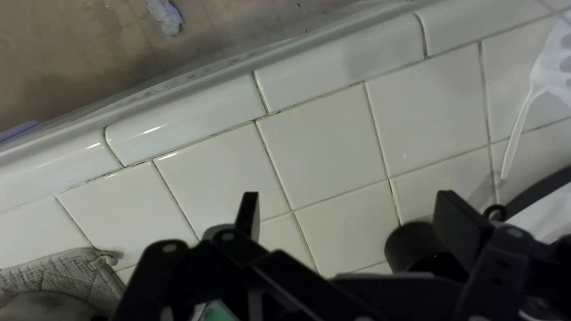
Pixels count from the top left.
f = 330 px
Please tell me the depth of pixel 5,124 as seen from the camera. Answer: 131.2 centimetres
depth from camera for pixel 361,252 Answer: 39.5 centimetres
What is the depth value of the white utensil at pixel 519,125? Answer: 35.1 centimetres
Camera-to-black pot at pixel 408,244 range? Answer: 35.4 centimetres
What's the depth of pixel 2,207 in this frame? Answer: 34.7 centimetres
